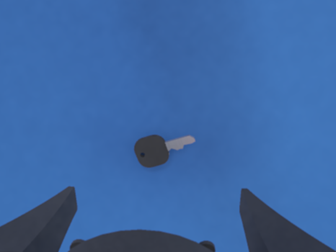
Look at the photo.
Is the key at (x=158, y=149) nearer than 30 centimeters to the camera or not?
Yes.
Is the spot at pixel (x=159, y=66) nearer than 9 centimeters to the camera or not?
No.
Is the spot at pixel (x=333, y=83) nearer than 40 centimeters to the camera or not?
Yes.
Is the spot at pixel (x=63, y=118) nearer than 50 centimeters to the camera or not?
Yes.
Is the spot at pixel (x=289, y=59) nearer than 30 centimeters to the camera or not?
Yes.
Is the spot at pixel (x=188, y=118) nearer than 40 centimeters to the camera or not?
Yes.
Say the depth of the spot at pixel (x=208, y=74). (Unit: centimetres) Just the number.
20.3
